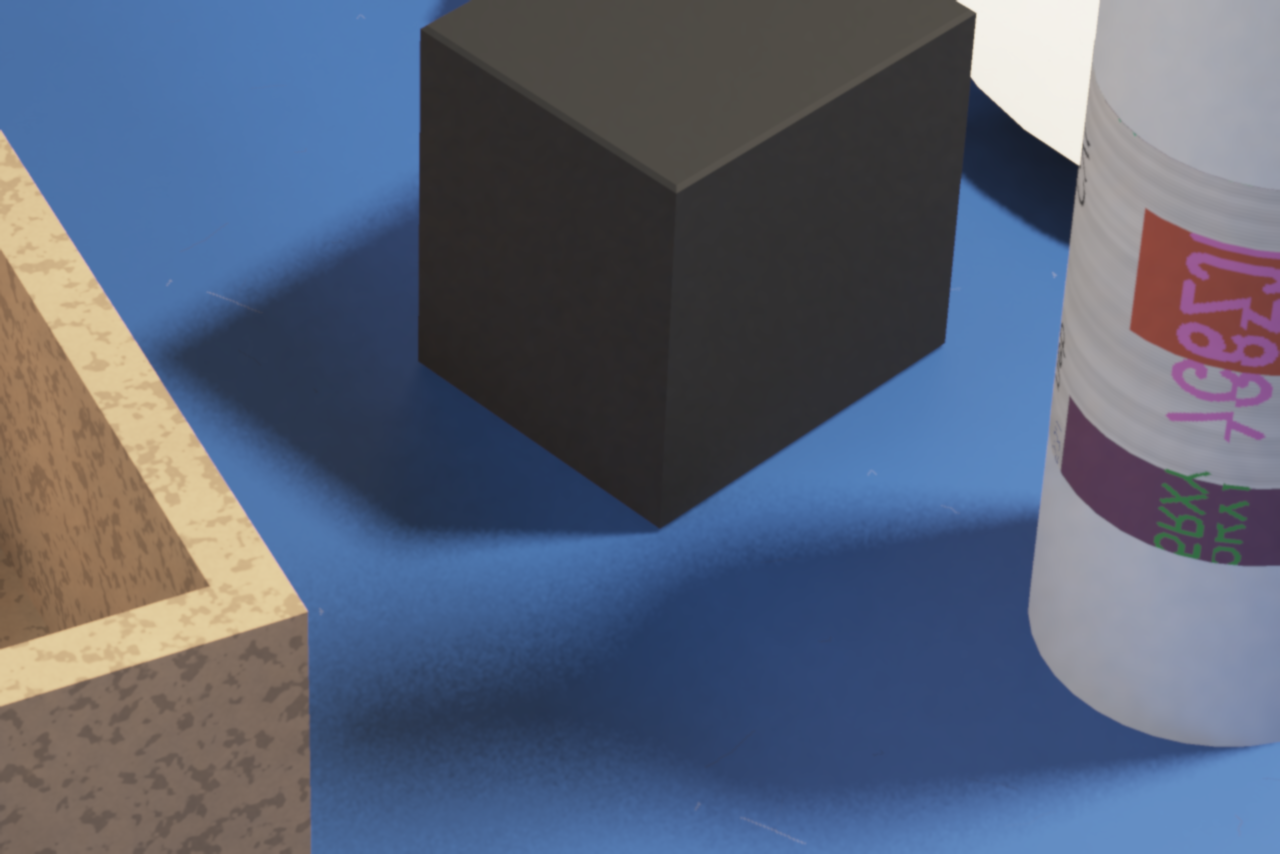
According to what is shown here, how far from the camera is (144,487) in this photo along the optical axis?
73.6 centimetres

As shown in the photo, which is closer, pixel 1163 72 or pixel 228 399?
pixel 1163 72

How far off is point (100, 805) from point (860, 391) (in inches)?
7.79

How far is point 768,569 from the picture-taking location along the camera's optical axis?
2.741ft

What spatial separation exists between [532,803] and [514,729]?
0.056ft

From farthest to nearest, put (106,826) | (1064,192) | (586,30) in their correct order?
1. (1064,192)
2. (586,30)
3. (106,826)

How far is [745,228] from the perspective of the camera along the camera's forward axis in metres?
0.813

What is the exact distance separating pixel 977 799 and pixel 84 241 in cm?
20.6

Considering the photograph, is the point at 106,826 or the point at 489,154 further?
the point at 489,154

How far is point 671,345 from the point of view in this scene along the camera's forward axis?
0.815 meters

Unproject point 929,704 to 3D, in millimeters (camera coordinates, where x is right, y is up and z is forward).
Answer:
(47, -45, 812)

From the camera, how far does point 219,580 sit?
2.359ft

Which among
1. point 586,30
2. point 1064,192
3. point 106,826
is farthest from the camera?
point 1064,192

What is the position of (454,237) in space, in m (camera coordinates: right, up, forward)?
(-0.032, 0.032, 0.845)

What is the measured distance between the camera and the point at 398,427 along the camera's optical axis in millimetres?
860

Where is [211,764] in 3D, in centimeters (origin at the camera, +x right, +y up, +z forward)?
(-6.3, -4.9, 72.5)

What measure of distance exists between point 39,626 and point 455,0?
19.2cm

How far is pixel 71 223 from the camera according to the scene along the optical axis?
2.950 ft

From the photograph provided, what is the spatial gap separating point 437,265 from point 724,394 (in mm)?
57

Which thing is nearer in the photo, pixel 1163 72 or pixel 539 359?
pixel 1163 72

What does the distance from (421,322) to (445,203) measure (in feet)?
0.100

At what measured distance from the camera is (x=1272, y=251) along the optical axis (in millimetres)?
739

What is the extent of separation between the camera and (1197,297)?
2.457 ft
